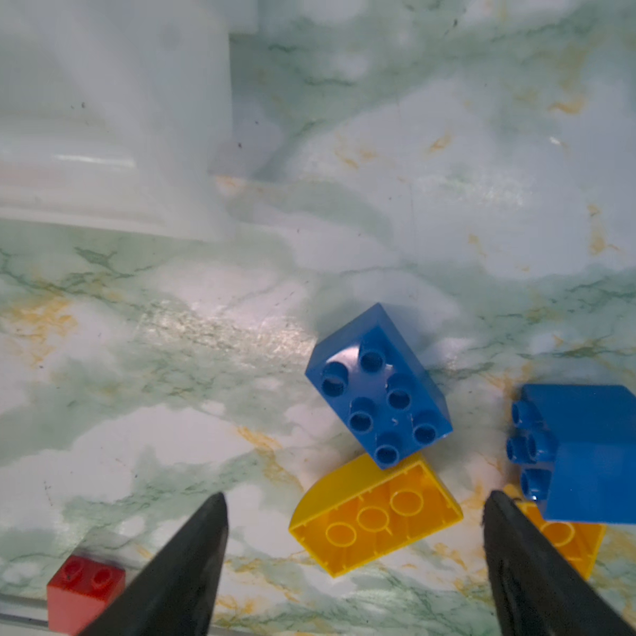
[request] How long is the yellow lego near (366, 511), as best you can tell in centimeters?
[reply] 6.3
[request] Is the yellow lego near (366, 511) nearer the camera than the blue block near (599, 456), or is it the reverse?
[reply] blue block
